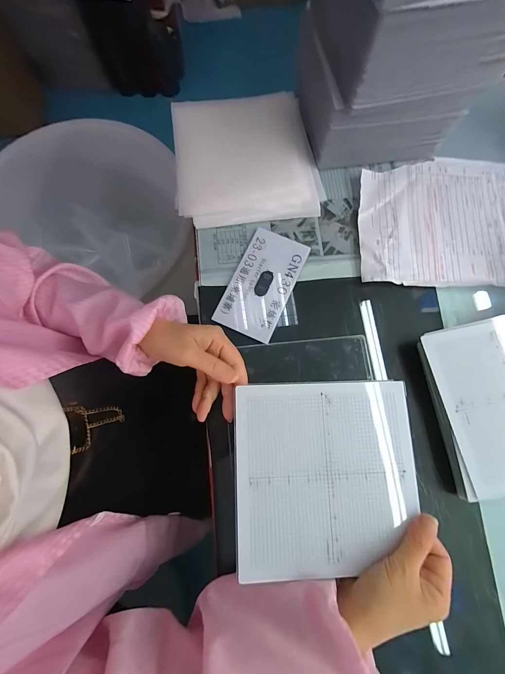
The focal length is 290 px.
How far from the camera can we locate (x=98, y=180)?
0.78 m

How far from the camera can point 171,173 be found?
758 millimetres

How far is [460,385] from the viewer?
0.33 m

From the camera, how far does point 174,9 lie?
123.1 centimetres

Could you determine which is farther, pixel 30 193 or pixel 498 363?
pixel 30 193

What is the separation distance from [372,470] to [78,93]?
1.96 meters

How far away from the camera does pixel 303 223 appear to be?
41.5cm

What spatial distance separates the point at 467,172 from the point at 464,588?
0.54 metres

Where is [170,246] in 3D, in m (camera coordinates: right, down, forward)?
(-0.256, -0.280, 0.902)

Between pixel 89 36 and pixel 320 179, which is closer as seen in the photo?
pixel 320 179

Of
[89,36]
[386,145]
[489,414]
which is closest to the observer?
[489,414]

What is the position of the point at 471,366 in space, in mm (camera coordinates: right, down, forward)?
(256, 34, 340)

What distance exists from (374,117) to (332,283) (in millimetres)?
202

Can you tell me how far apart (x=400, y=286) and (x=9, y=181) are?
955 millimetres

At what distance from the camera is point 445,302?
1.255ft

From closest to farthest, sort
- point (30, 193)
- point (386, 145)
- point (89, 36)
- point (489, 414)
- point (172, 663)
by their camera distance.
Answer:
1. point (172, 663)
2. point (489, 414)
3. point (386, 145)
4. point (30, 193)
5. point (89, 36)

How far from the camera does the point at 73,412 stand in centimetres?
41.3

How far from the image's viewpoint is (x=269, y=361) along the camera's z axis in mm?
366

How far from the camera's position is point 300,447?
0.30 m

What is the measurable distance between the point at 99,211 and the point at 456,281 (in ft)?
2.89

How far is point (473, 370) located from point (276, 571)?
30.3cm

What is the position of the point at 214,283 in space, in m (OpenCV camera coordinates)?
(-0.051, -0.073, 0.397)

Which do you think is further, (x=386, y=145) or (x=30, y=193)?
(x=30, y=193)
